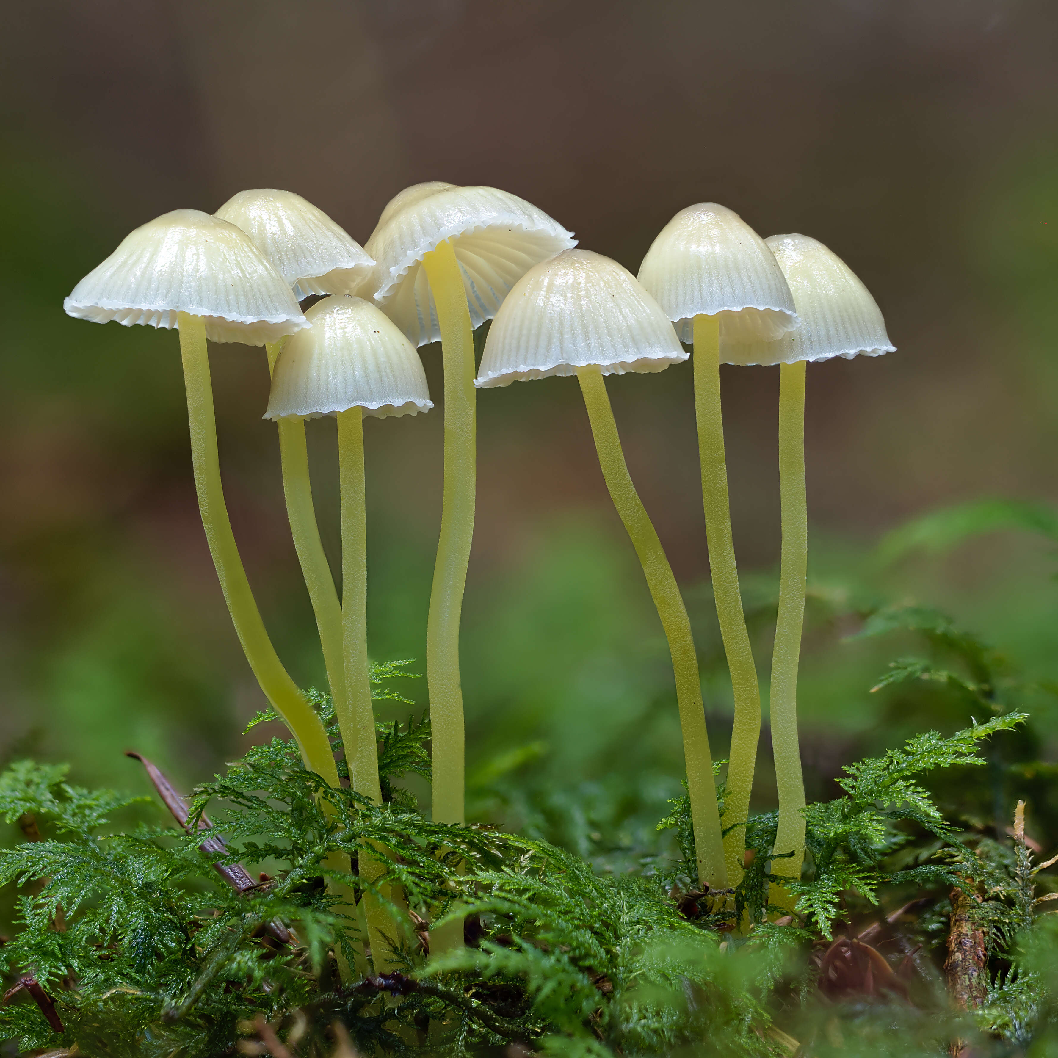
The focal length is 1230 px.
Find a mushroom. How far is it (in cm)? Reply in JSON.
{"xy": [718, 324], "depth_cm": 7.8}
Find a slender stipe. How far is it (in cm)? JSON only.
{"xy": [724, 594], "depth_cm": 7.9}
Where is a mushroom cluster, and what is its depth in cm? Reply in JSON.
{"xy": [528, 340], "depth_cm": 7.4}
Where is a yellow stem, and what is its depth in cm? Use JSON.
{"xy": [448, 549], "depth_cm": 7.8}
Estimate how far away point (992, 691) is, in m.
0.098
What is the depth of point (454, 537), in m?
0.078
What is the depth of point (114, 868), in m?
0.075
